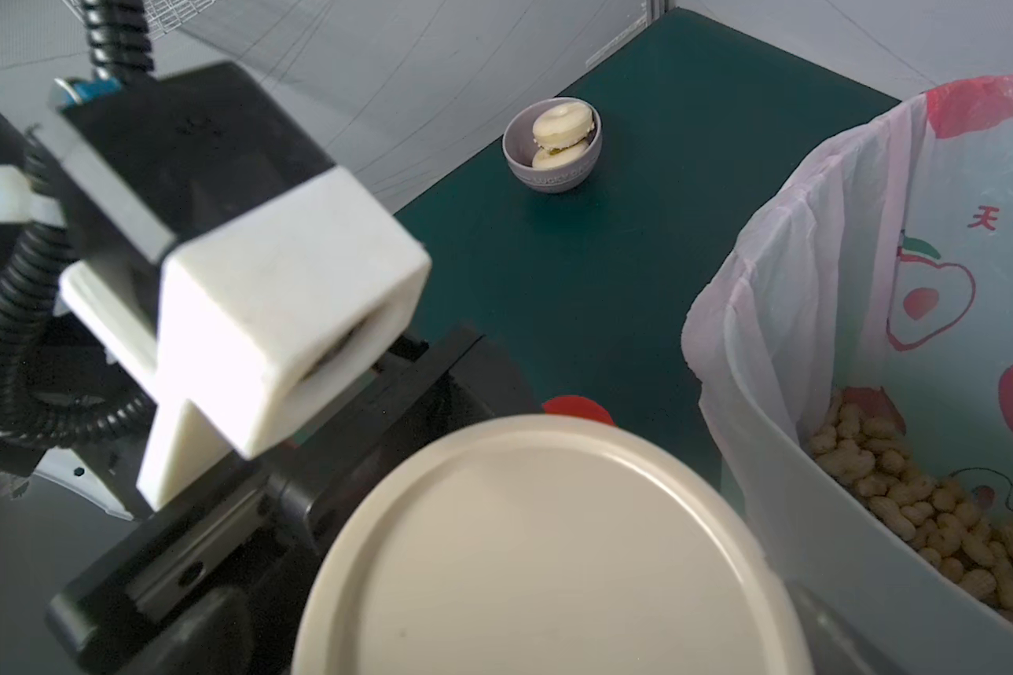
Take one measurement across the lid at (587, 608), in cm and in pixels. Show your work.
Actual size ≈ 7.3 cm
Edge pixels: (306, 608), (791, 608)
Size in the image = 791 − 306 = 485 px
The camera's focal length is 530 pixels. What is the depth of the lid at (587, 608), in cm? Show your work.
Depth = focal length × actual size / size in the image = 530 × 7.3 / 485 = 8.0 cm
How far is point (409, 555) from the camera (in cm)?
8.5
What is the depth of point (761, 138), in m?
0.621
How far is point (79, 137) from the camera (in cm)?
6.5
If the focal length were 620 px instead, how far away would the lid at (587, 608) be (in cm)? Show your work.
Depth = focal length × actual size / size in the image = 620 × 7.3 / 485 = 9.3 cm
